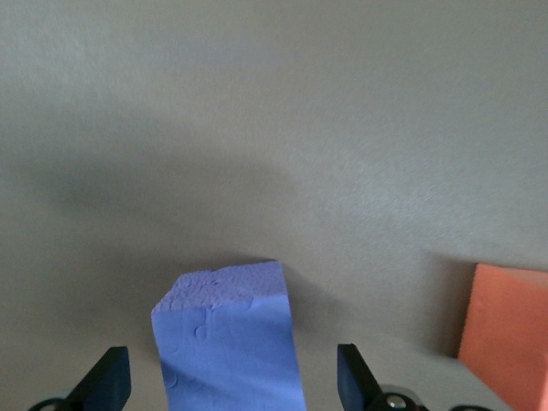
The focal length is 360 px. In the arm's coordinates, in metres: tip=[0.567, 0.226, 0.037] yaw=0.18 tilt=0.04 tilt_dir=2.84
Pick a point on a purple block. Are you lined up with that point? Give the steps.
Purple block: at (230, 348)
Going straight down, the gripper lands at: (234, 350)
Gap right in the image ≈ 0.001 m
Gap up in the image ≈ 0.009 m
Image right, in the arm's axes = (cos(yaw), sin(yaw)) = (cos(0.18), sin(0.18)) = (0.984, 0.179)
Image up, in the arm's axes = (-sin(yaw), cos(yaw)) = (-0.179, 0.984)
Move = gap right × image right + gap up × image up = 0.001 × (0.984, 0.179) + 0.009 × (-0.179, 0.984) = (-0.001, 0.009) m
Target = tip + move = (0.567, 0.226) + (-0.001, 0.009) = (0.566, 0.235) m
Length of the move = √((-0.001)² + 0.009²) = 0.009 m
Lined up (within 0.02 m)? 0.009 < 0.02, so yes
